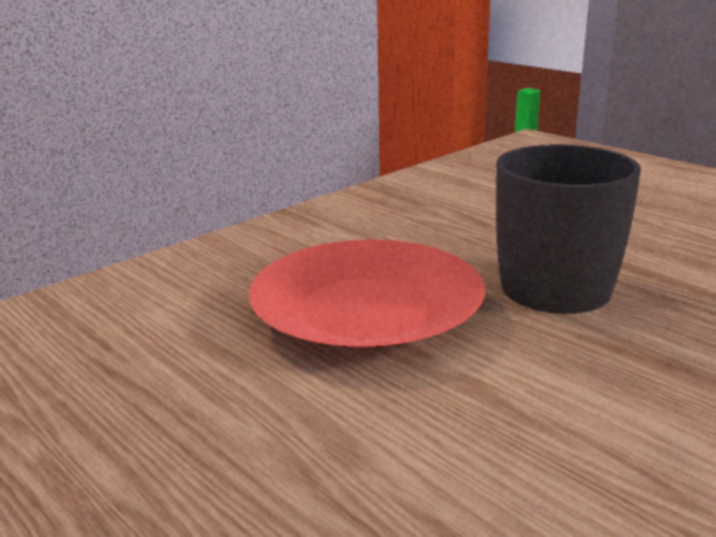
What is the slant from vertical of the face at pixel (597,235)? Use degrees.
3

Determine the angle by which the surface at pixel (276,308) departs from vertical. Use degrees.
64

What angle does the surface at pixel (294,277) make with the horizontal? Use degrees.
27

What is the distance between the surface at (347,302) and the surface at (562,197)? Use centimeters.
14.9

